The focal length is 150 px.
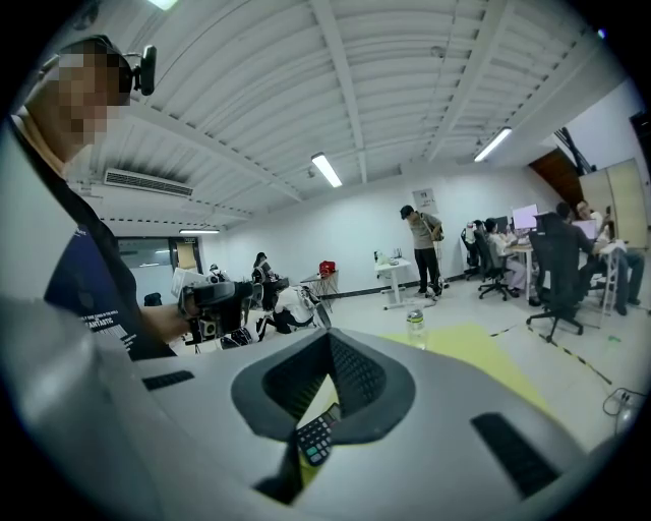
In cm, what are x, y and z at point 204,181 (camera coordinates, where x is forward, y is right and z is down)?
(229.4, -232.4, -138.8)

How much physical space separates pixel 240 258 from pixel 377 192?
4621mm

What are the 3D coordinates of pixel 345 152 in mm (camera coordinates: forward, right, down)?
(2510, 330, -1889)

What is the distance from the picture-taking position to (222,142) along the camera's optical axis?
1579 millimetres

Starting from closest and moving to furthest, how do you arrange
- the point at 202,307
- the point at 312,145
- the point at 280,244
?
the point at 202,307 < the point at 312,145 < the point at 280,244

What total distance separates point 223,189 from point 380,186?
3.60 m

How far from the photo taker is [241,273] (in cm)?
474.7

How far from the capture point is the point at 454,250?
9.356 ft

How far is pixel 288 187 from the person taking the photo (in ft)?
11.01

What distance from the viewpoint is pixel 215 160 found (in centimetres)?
186.9

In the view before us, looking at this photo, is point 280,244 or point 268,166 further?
point 280,244

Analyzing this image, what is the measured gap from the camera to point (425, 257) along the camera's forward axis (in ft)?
8.05

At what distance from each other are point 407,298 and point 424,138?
3058mm

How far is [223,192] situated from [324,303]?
137.74 inches

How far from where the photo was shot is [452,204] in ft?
9.27

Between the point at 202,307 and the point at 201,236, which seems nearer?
the point at 202,307

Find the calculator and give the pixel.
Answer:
(314,437)

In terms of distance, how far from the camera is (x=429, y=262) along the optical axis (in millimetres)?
2414
